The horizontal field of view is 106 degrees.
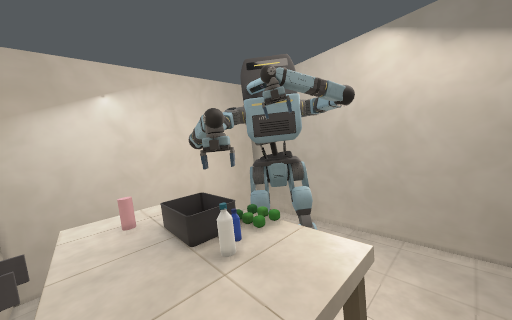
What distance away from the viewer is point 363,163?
2279mm

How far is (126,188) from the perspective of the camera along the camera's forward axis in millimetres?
2270

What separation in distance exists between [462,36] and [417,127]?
0.763 m

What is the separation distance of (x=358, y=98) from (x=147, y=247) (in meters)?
2.399

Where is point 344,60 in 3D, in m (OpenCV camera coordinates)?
(1.034, -1.162, 2.285)

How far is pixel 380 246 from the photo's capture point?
204.1cm

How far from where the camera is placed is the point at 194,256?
2.527ft

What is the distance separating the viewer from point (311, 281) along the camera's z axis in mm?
569

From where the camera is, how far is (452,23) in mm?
1626

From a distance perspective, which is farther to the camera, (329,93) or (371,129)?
(371,129)

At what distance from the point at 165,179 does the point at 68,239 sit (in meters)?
1.497

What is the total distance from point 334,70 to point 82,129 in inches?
113.36

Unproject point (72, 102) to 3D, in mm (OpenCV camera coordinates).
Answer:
(-1850, -580, 1972)

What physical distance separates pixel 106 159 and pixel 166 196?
2.599 feet

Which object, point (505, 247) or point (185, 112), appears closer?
point (505, 247)

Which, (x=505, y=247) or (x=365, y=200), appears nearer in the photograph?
(x=505, y=247)

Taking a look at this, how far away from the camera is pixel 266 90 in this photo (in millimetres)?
848

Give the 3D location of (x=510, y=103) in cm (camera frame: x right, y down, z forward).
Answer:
(190.6, -42.3, 146.5)

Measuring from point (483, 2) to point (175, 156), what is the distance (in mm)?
3267

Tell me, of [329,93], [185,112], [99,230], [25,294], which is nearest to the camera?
[329,93]

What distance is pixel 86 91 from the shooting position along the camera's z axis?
80.49 inches

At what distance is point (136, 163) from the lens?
2341 millimetres

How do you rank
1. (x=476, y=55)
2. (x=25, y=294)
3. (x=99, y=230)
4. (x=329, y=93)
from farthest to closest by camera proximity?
1. (x=25, y=294)
2. (x=476, y=55)
3. (x=99, y=230)
4. (x=329, y=93)
